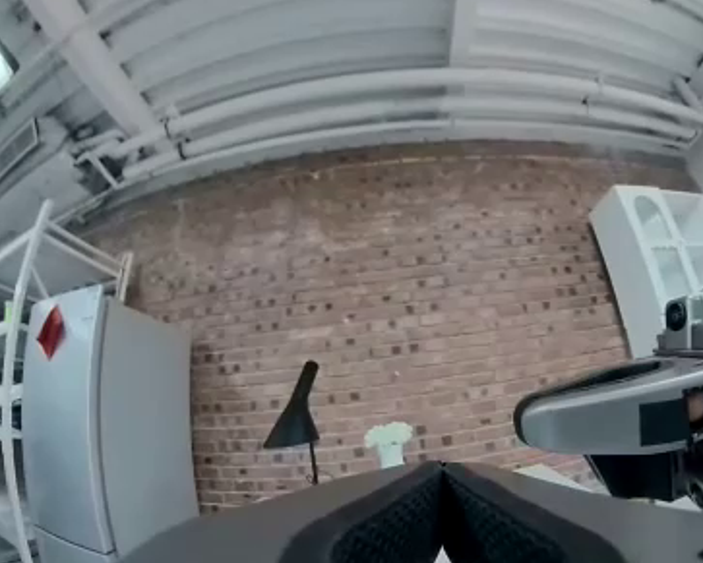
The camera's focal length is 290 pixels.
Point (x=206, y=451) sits 1.2 metres from the camera.
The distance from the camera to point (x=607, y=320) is 1.0 metres.
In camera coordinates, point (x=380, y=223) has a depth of 1.5 metres.
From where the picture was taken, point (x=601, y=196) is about 1.3 metres away.
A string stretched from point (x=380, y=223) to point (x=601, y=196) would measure 1.3 metres.
